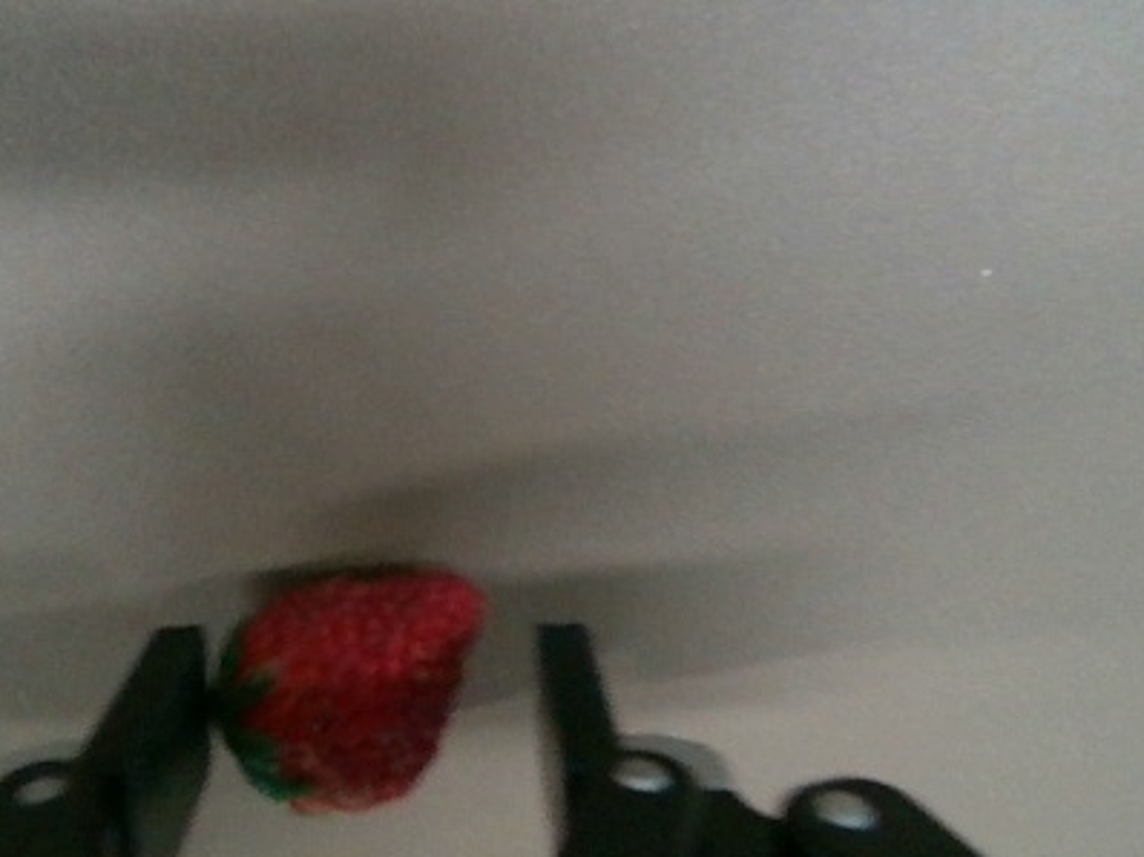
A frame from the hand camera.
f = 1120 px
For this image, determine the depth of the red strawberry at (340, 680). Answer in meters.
Approximately 0.14 m.
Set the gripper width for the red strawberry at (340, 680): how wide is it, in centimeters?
Approximately 3 cm.
